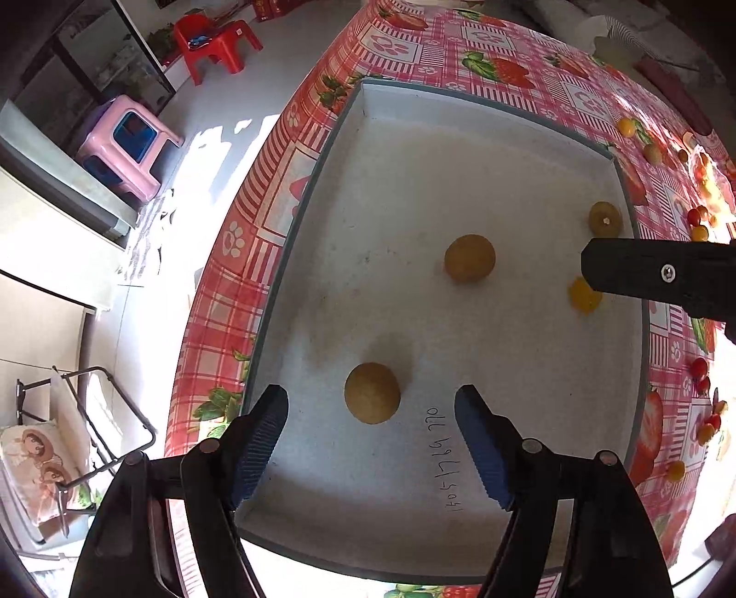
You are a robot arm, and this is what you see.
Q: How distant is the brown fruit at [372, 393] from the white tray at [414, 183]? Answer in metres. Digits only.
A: 0.126
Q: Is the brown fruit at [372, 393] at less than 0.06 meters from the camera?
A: nope
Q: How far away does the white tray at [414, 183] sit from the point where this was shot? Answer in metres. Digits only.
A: 0.163
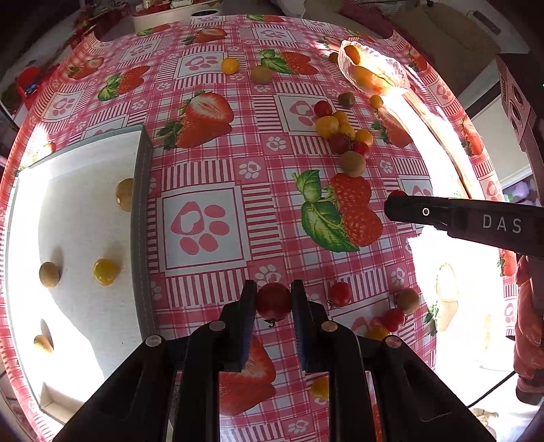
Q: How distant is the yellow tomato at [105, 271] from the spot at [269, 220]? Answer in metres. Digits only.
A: 0.139
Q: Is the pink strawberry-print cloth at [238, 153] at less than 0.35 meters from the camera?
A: yep
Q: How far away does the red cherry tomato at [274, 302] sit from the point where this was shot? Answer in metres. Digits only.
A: 0.112
